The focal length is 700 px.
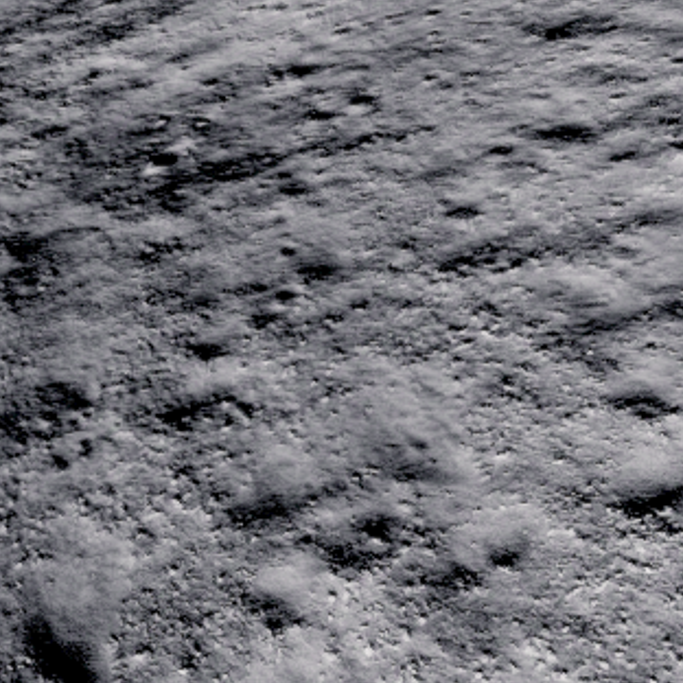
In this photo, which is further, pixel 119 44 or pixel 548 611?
pixel 119 44

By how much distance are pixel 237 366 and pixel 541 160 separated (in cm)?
523

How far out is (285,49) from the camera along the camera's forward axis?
1650 centimetres

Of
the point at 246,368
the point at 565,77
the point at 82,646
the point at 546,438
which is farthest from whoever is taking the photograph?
the point at 565,77

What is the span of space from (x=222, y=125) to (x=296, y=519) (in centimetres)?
1006

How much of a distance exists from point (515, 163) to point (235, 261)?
4620mm

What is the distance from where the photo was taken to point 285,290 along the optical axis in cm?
1029

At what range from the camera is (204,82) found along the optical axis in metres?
17.0

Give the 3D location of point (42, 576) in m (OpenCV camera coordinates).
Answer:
(-3.41, 2.69, 8.43)

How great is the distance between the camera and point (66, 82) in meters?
21.0

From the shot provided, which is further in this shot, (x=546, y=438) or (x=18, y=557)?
(x=18, y=557)

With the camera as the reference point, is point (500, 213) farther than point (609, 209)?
Yes

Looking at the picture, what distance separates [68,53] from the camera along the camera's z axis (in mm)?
22914

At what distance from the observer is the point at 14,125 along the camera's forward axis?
19872 mm

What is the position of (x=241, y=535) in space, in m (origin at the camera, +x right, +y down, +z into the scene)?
(-1.05, 2.06, 7.72)

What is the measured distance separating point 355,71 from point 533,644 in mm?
11740

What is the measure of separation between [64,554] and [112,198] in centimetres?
822

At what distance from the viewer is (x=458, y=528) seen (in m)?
6.77

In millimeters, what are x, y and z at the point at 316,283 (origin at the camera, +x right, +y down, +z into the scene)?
(-337, -861, 10126)

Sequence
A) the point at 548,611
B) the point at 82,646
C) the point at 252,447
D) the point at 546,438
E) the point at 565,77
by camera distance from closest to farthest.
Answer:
the point at 548,611 → the point at 546,438 → the point at 82,646 → the point at 252,447 → the point at 565,77

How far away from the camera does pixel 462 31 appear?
1351 cm

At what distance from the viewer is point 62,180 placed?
1608cm

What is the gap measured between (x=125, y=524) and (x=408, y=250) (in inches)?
199
